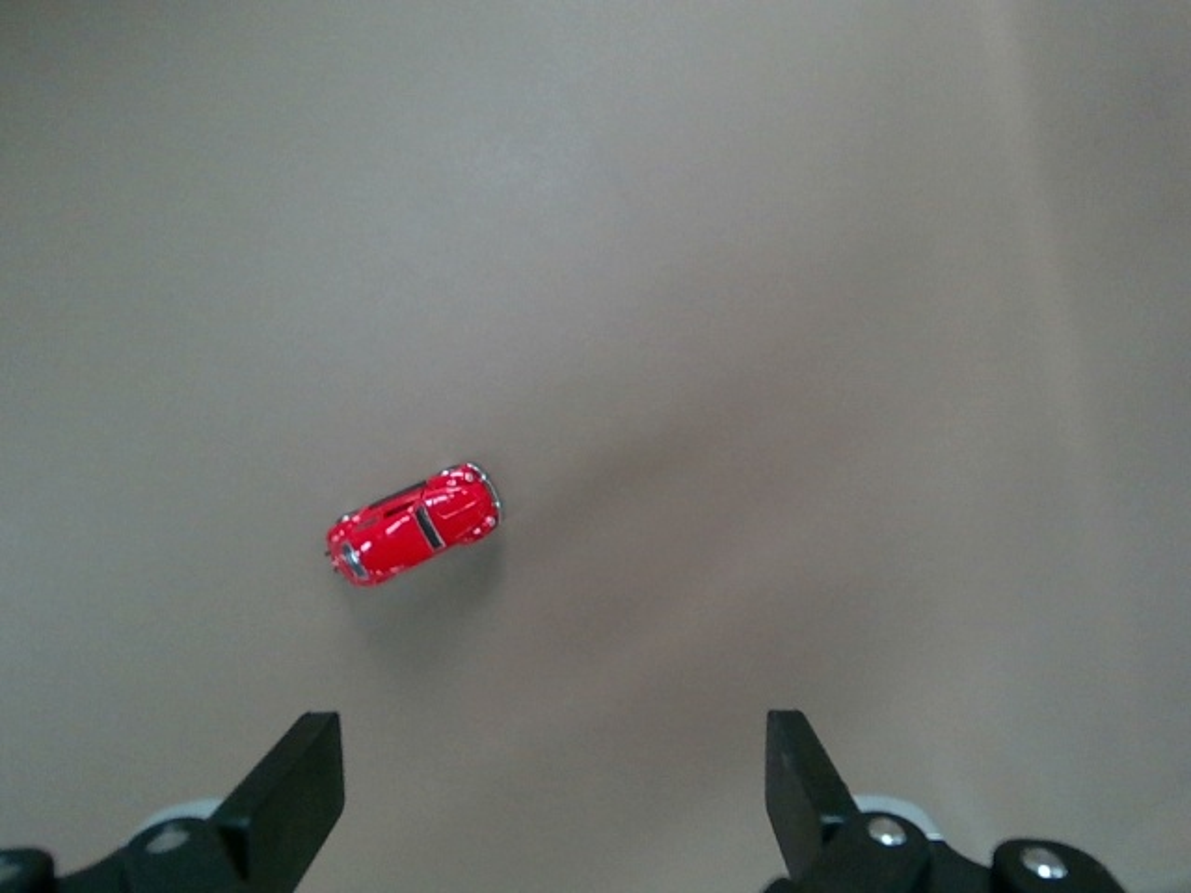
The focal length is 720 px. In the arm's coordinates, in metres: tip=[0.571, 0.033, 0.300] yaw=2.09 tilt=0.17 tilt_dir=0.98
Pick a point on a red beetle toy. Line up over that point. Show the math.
Red beetle toy: at (449, 510)
Going straight down, the gripper lands at: (548, 436)
Error right in the image ≈ -0.059 m
Error up in the image ≈ -0.031 m
Image right, in the arm's axes = (cos(yaw), sin(yaw)) = (cos(2.09), sin(2.09)) = (-0.496, 0.868)
Image up, in the arm's axes = (-sin(yaw), cos(yaw)) = (-0.868, -0.496)
Move = error right × image right + error up × image up = -0.059 × (-0.496, 0.868) + (-0.031) × (-0.868, -0.496) = (0.056, -0.036) m
New position = tip + move = (0.571, 0.033) + (0.056, -0.036) = (0.627, -0.003) m
Distance to move = √(0.056² + (-0.036)²) = 0.067 m
Lined up before moving (within 0.02 m)? 0.067 ≥ 0.02, so no
